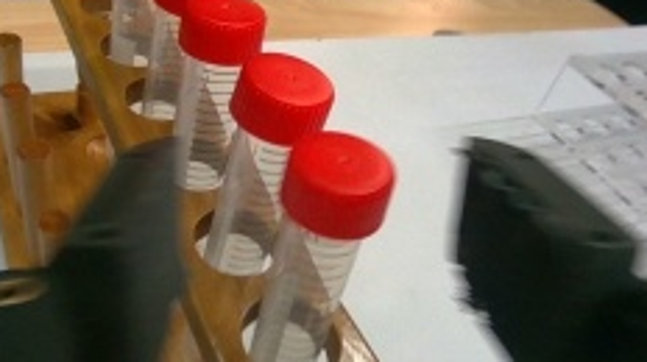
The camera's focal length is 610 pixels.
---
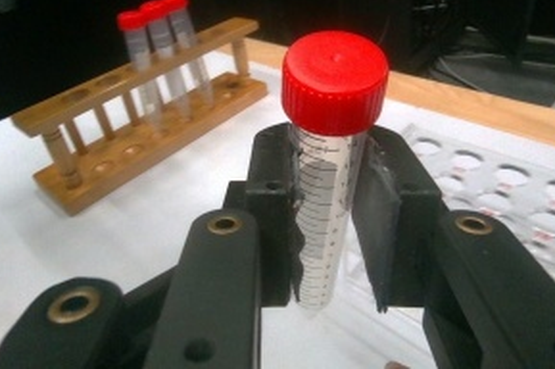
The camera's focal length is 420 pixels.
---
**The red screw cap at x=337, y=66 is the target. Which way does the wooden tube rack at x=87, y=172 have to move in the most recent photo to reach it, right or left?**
right

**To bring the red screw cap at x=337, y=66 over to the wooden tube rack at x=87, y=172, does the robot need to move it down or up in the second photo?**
down

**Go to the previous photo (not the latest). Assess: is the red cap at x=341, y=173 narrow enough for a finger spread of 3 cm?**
yes

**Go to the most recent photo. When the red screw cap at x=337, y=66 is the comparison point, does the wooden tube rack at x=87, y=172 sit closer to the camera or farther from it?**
farther

